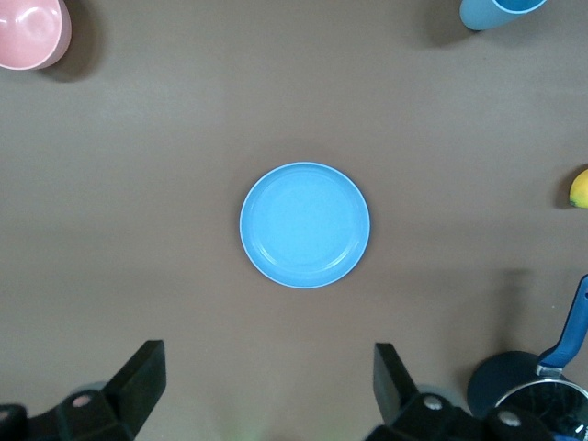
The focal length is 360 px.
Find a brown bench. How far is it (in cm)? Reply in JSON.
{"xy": [184, 130], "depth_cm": 54.4}
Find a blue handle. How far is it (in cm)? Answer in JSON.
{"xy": [569, 341], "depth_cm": 50.0}
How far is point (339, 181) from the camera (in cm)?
54.1
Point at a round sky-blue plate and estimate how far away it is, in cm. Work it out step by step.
Position in the image: (303, 226)
Opposite edges: (239, 225), (370, 225)
Apparent size = 370 - 239 = 131 px
Real size ≈ 20.3 cm
Depth = focal length * real size / apparent size = 360 * 20.3 / 131 = 55.8 cm
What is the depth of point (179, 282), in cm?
59.8
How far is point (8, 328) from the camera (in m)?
0.628
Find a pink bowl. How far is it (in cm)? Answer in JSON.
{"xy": [31, 31], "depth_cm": 51.5}
